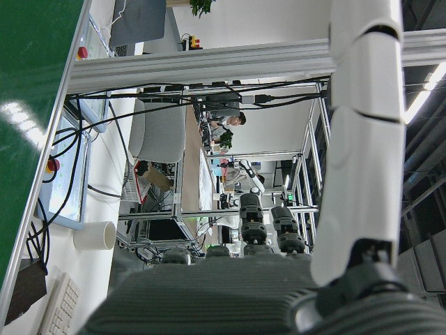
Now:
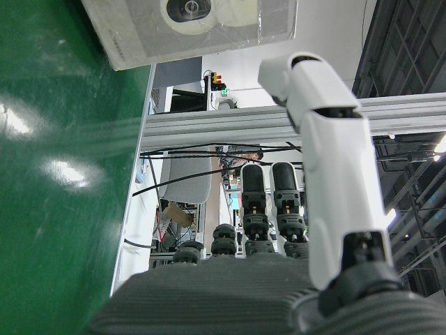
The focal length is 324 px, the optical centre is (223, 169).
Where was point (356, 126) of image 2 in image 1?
moved
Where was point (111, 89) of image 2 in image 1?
[29, 16]
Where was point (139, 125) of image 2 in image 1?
[65, 55]
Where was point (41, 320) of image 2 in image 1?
out of view
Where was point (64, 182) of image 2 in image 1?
out of view
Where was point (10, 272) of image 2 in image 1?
out of view
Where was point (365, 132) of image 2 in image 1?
moved
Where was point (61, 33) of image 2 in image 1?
out of view
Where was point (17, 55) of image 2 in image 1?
out of view
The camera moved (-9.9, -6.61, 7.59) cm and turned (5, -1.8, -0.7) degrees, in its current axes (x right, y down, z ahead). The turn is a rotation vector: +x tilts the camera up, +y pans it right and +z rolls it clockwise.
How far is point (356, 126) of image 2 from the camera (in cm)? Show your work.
Match in image 1: it moved, so can't triangulate
Estimated depth ~ 10.7 cm
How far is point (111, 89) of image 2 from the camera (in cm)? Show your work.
Match in image 1: (29, 16)
Lens distortion: small
Corrected for the turn = (29, 16) rotated by (-5, 1.8, 0.7) degrees = (51, 49)
Shift in x = 51 - 111 = -60 px
Pixels from centre = 51 - 223 = -172 px
Depth = (focal length * move right - pixels from centre * move ahead) / shift = (324 * (-9.9) - (-172) * 7.59) / (-60) = (-3207.6 - (-1305.48)) / (-60) = -1902.12 / (-60) = 31.7 cm
